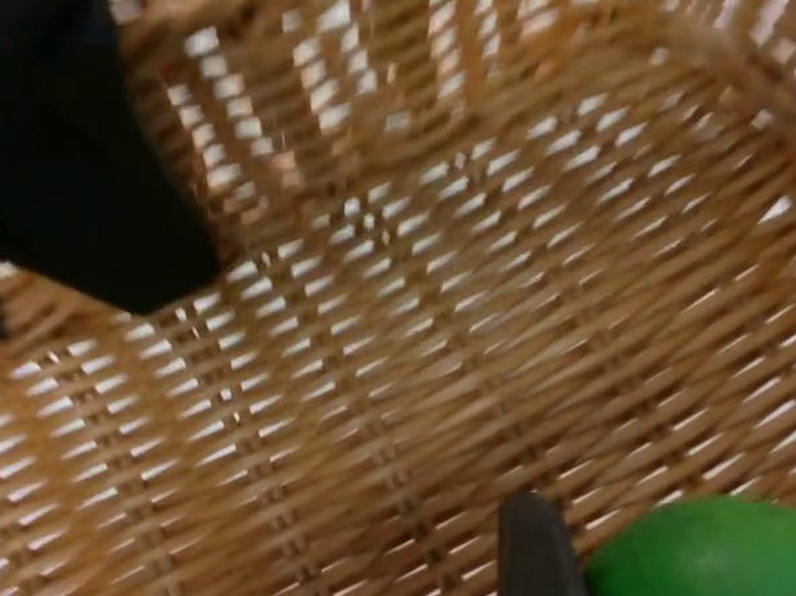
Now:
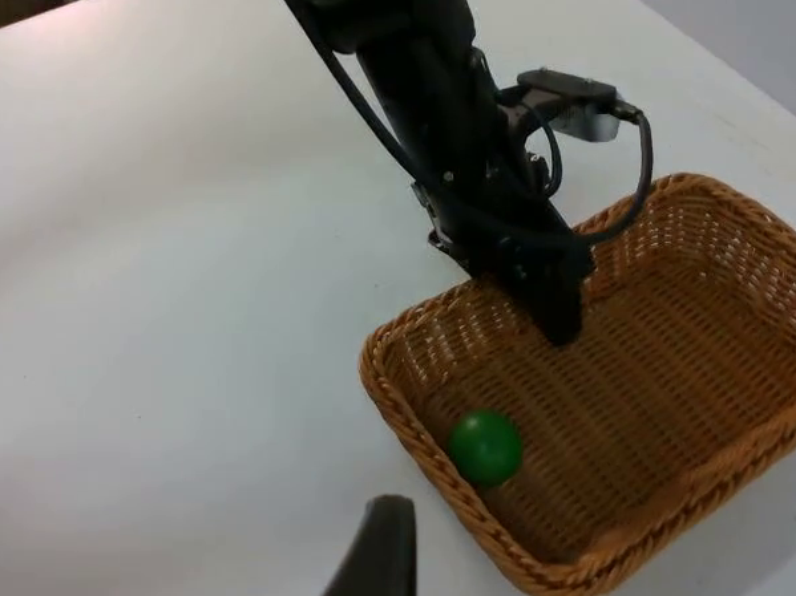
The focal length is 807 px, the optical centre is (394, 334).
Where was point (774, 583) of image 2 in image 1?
out of view
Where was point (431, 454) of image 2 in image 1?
out of view
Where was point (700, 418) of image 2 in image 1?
out of view
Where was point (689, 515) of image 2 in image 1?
out of view
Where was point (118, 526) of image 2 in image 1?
out of view
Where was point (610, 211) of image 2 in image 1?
out of view
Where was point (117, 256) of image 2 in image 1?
out of view
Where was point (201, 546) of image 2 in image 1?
out of view
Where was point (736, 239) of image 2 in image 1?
out of view
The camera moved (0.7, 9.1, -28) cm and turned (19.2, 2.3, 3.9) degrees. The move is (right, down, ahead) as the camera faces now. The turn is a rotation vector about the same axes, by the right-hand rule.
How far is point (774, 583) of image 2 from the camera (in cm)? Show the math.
Same point in image 1: out of view, so can't triangulate
Depth: about 47.1 cm
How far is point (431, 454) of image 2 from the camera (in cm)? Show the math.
Same point in image 1: out of view, so can't triangulate
Depth: about 43.7 cm
